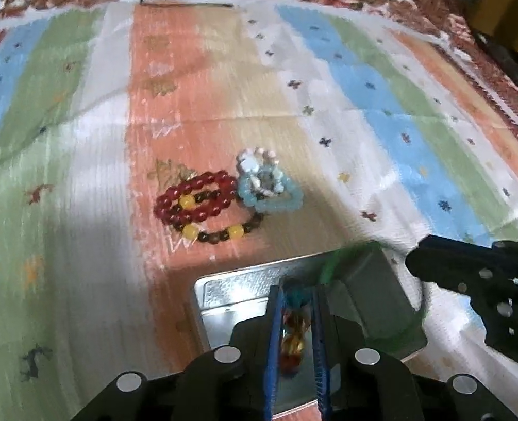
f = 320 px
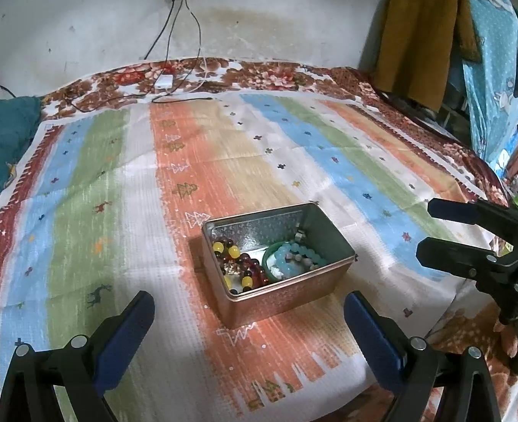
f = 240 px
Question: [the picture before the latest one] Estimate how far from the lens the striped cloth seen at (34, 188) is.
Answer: 259 millimetres

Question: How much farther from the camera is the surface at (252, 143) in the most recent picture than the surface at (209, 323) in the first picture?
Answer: 281 millimetres

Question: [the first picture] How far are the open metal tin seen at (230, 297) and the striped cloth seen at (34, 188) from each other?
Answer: 226 millimetres

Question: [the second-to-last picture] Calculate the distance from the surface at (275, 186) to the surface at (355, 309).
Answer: 144 millimetres

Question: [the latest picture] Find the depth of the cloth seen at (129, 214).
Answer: 308 millimetres

